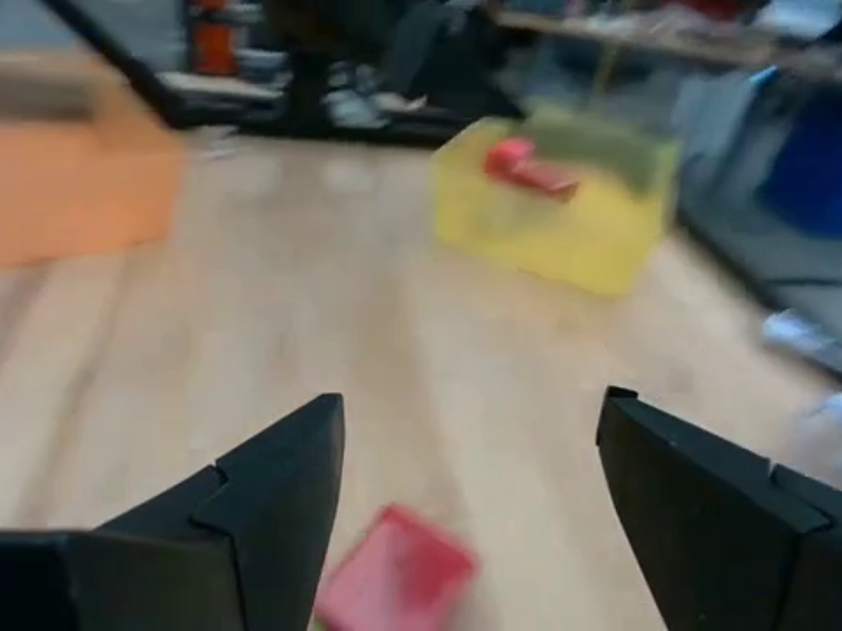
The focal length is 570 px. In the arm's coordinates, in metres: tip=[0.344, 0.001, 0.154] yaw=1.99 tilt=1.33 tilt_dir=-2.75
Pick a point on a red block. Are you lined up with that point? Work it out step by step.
Red block: pixel (395, 588)
Where the gripper would land if lowered vertically: below the image
Offset right in the image ~ -0.004 m
Offset up in the image ~ 0.038 m
Image right, in the arm's axes = (cos(yaw), sin(yaw)) = (cos(1.99), sin(1.99)) = (-0.407, 0.913)
Image up, in the arm's axes = (-sin(yaw), cos(yaw)) = (-0.913, -0.407)
Move = offset right * image right + offset up * image up = -0.004 * (-0.407, 0.913) + 0.038 * (-0.913, -0.407) = (-0.033, -0.019) m
Target = tip + move = (0.344, 0.001) + (-0.033, -0.019) = (0.311, -0.018) m
Length of the move = sqrt((-0.033)**2 + (-0.019)**2) = 0.038 m
Lined up (within 0.02 m)? 0.038 >= 0.02, so no
